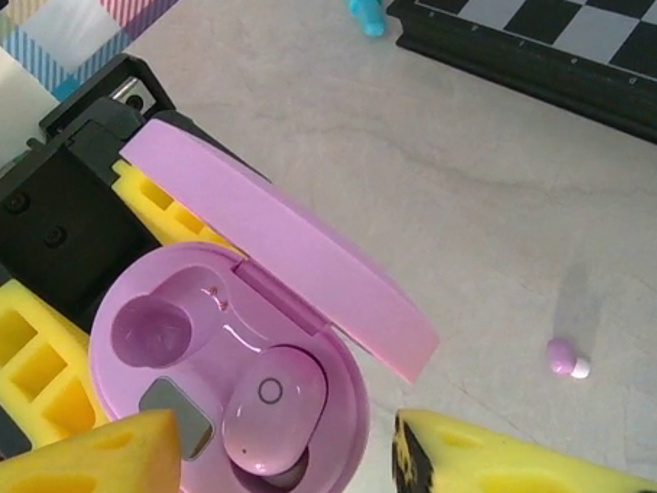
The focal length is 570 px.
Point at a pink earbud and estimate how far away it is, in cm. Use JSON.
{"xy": [277, 401], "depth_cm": 9.4}
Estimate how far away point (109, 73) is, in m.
0.164
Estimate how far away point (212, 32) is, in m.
0.620
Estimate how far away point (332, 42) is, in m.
0.543
